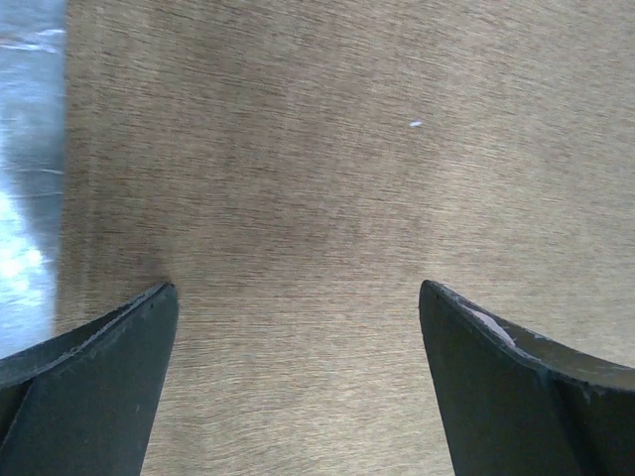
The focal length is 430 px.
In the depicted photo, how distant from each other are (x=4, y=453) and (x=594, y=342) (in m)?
0.30

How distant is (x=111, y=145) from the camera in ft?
0.42

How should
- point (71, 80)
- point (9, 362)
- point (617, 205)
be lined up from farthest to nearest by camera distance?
point (617, 205) > point (71, 80) > point (9, 362)

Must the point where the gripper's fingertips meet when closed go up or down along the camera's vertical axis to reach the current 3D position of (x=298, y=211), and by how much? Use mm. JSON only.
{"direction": "up", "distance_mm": 29}

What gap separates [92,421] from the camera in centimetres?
8.7

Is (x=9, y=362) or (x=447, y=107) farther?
(x=447, y=107)

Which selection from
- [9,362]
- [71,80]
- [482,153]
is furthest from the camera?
[482,153]

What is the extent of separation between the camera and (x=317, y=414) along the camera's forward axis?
19.5cm

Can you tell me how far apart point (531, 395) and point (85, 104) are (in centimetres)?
13.4

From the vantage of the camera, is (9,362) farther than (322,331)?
No

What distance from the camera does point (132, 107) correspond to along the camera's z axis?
12.8 centimetres

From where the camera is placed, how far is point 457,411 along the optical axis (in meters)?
0.11

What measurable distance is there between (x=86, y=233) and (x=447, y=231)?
0.14 meters

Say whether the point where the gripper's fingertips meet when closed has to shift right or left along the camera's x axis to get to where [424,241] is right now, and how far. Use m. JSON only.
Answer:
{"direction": "right", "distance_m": 0.054}

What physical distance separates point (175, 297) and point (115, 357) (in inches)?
1.88

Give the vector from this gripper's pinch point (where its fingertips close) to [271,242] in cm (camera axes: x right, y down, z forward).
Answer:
(-1.0, -1.7, 1.2)

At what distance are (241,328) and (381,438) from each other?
10.4 centimetres

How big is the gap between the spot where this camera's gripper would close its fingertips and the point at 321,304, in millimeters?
32

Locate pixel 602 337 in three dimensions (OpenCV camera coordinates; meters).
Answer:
(0.179, 0.063, 0.273)

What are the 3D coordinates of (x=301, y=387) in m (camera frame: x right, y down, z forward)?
(-0.007, 0.065, 0.186)

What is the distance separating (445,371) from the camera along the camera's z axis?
0.404 feet

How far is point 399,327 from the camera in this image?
19.9 cm

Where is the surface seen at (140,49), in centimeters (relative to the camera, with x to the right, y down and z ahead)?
(-5.3, -5.6, 12.5)

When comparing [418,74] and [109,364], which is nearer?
[109,364]

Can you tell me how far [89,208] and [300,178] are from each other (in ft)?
0.23

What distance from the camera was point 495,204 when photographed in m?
0.20

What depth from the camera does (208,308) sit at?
0.16m
